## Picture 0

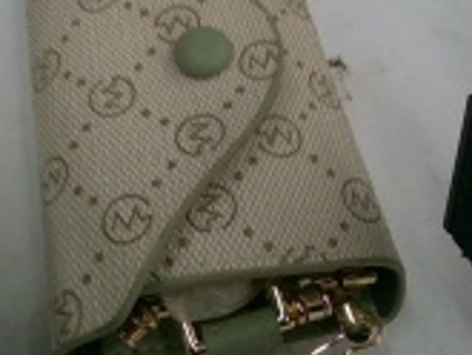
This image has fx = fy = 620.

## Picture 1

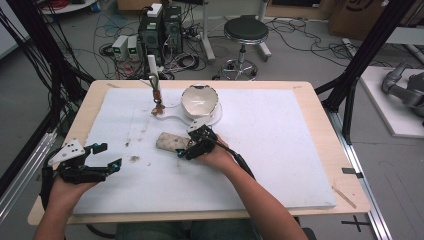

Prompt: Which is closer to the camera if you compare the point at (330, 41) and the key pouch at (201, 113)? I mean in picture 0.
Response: the key pouch at (201, 113)

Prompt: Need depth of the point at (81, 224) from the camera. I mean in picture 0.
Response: approximately 3.8 in

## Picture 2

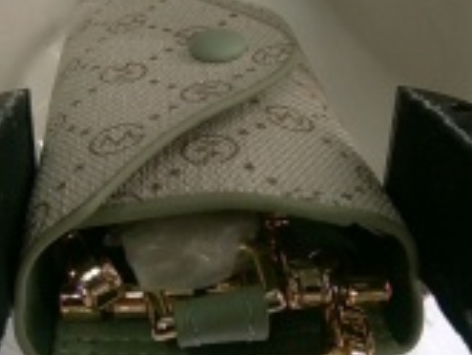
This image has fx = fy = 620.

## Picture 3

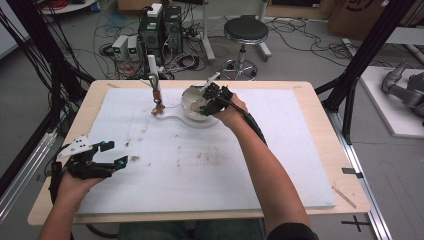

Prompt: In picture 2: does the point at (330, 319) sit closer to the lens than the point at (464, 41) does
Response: yep

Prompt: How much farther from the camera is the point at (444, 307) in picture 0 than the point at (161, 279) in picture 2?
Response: 1.4 in

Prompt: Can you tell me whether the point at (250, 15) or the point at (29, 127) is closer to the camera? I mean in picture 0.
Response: the point at (250, 15)

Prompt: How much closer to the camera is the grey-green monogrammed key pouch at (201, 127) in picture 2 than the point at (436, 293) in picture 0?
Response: 1.4 in

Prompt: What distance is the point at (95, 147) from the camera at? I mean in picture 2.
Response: approximately 3.5 in

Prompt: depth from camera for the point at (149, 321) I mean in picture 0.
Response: approximately 3.9 in

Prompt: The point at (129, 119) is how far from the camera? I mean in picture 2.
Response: approximately 3.5 in

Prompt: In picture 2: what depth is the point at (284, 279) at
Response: approximately 3.6 in

